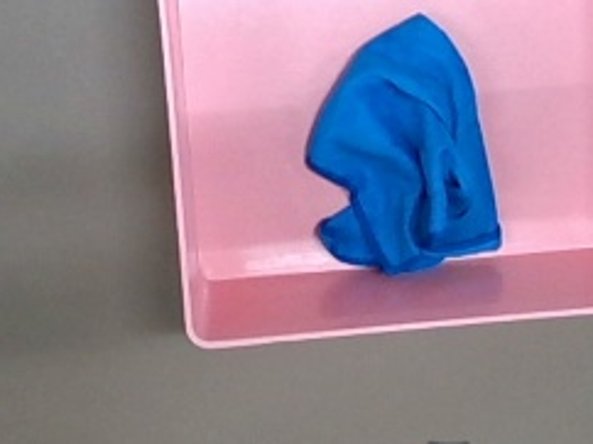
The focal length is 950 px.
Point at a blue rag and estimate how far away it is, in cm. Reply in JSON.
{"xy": [395, 133], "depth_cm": 62.1}
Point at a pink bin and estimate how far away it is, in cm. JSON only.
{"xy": [577, 11], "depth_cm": 64.5}
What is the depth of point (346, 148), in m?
0.632
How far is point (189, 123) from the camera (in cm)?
64.8
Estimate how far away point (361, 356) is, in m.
0.674
